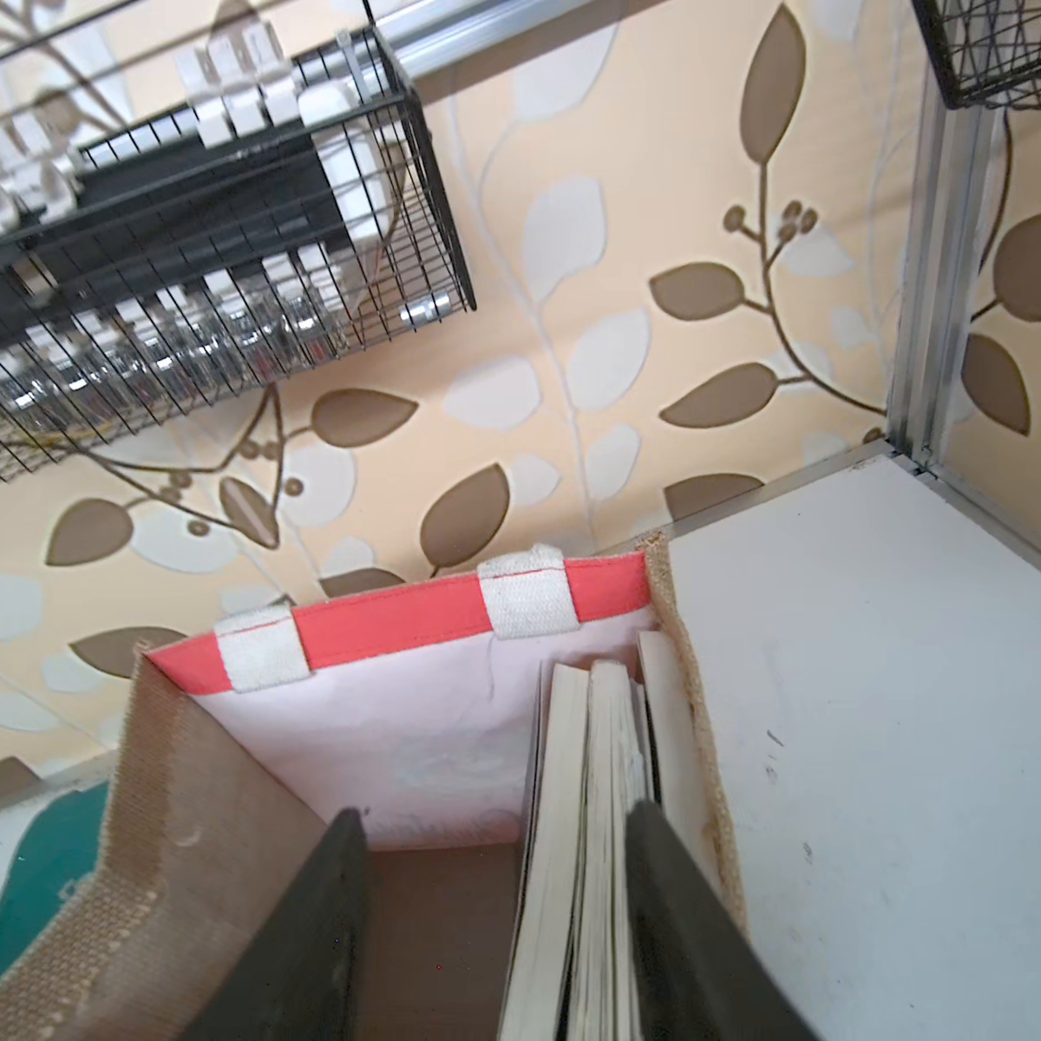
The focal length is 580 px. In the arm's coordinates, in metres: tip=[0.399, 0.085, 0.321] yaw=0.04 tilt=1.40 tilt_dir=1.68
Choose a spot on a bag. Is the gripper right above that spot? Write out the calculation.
Bag: pixel (697, 736)
Where the gripper would land: below the picture
Error right in the picture: about 0.039 m
Error up in the picture: about 0.068 m
Picture right, in the arm's axes = (cos(yaw), sin(yaw)) = (cos(0.04), sin(0.04)) = (0.999, 0.040)
Picture up, in the arm's axes = (-sin(yaw), cos(yaw)) = (-0.040, 0.999)
Move = error right * picture right + error up * picture up = 0.039 * (0.999, 0.040) + 0.068 * (-0.040, 0.999) = (0.036, 0.069) m
New position = tip + move = (0.399, 0.085) + (0.036, 0.069) = (0.435, 0.154) m
Length of the move = sqrt(0.036^2 + 0.069^2) = 0.078 m
Lined up (within 0.02 m)? 0.078 >= 0.02, so no
